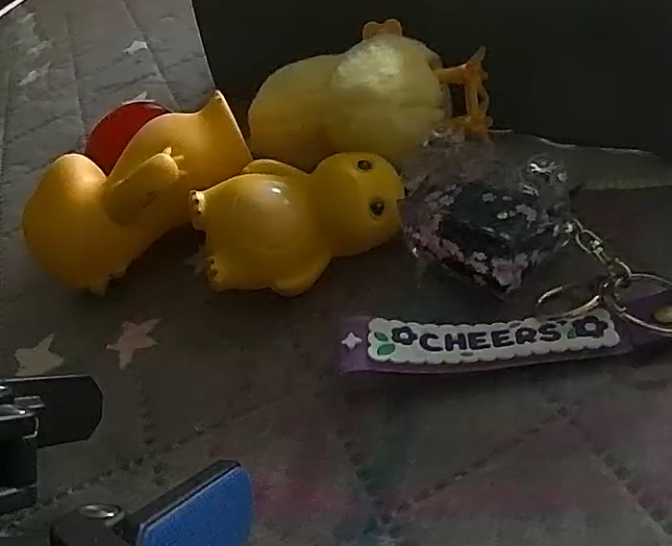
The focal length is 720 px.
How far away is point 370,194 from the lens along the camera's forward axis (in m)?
0.229

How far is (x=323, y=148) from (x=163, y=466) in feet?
0.408

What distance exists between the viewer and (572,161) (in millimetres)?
266

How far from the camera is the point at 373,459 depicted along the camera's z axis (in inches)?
7.34

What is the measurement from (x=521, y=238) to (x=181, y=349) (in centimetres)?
11.5

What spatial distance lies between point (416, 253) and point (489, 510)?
0.097 m

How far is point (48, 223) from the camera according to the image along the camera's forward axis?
0.804ft

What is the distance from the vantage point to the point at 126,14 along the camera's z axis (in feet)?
1.761

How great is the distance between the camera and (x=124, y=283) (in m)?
0.268

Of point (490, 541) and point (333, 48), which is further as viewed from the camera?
point (333, 48)

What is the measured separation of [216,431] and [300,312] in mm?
50

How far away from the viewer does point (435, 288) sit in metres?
0.230

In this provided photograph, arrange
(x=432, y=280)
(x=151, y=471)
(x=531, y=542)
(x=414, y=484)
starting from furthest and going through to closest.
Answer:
1. (x=432, y=280)
2. (x=151, y=471)
3. (x=414, y=484)
4. (x=531, y=542)

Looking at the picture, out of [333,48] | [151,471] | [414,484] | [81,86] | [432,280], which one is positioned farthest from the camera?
[81,86]

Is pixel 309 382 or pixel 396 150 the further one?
pixel 396 150

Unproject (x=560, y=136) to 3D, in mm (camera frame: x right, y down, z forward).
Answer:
(89, -56, 275)

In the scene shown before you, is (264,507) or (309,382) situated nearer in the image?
(264,507)

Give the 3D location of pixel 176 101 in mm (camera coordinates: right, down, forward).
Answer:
(-90, -93, 380)

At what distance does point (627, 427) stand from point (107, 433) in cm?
15.5

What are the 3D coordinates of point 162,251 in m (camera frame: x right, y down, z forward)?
(-0.069, -0.009, 0.277)

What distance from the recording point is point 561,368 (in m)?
0.194

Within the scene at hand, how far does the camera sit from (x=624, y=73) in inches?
9.48

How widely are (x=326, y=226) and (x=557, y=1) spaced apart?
0.115 meters
